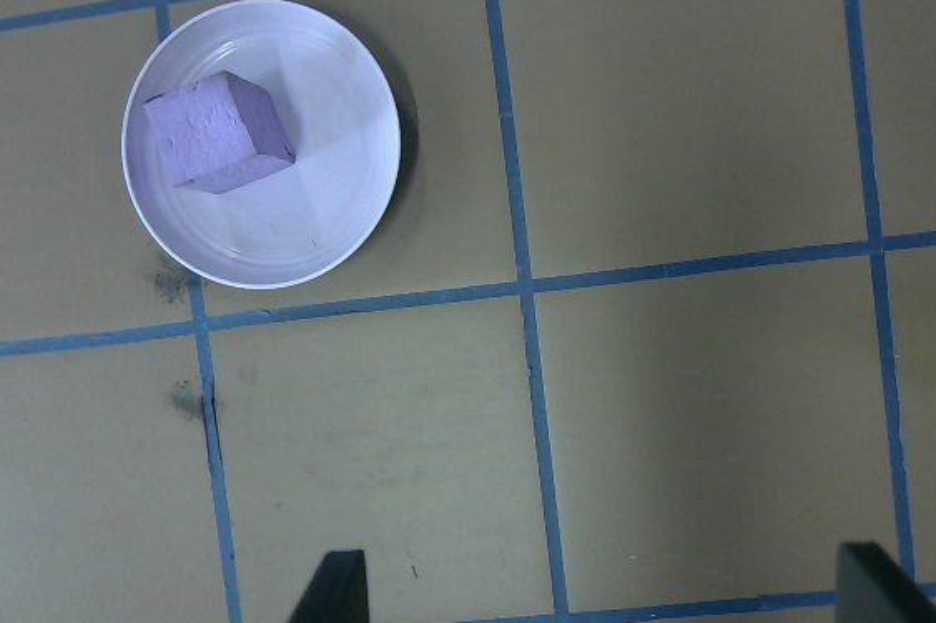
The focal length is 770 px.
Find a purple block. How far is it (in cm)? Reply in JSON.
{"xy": [220, 133], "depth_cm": 49.1}
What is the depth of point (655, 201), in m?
0.534
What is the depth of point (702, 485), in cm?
53.5
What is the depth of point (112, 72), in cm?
56.3
